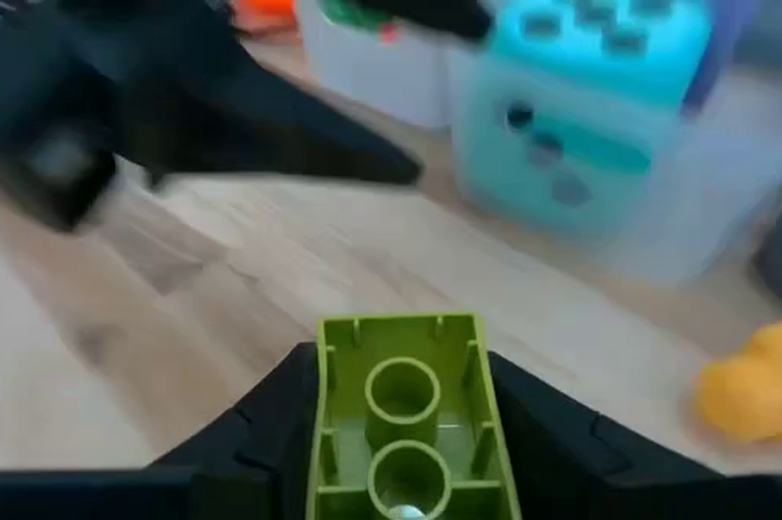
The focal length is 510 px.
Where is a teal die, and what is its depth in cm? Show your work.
Pixel: (581, 75)
Edge pixels: (478, 60), (672, 132)
Span in pixels = sqrt((672 - 478)**2 + (132 - 60)**2) = 207 px
Real span ~ 7.7 cm
Distance = focal length * real span / span in pixels = 510 * 7.7 / 207 = 19.0 cm
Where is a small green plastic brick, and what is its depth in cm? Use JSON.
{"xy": [412, 498], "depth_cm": 8.5}
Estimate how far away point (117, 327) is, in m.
0.23
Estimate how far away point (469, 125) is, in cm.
23.0
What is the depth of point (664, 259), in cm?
21.6
